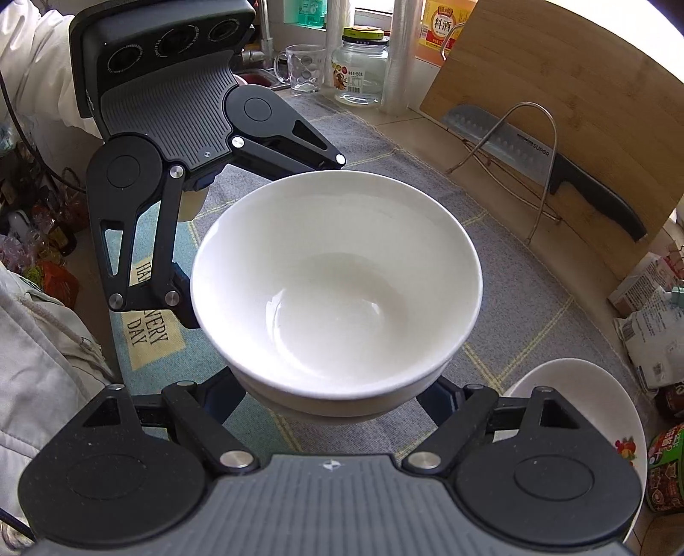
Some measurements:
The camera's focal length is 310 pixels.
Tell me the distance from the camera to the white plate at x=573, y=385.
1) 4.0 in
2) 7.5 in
2)
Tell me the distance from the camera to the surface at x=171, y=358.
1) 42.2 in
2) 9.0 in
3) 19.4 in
2)
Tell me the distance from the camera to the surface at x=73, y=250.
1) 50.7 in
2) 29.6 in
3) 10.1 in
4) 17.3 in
1)
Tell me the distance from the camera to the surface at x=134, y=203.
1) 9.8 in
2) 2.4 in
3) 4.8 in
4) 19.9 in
3)
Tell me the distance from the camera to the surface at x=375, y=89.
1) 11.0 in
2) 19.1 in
2)
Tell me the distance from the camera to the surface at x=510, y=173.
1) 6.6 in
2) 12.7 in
2)
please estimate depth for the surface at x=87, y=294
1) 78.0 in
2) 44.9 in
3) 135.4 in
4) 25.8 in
2)
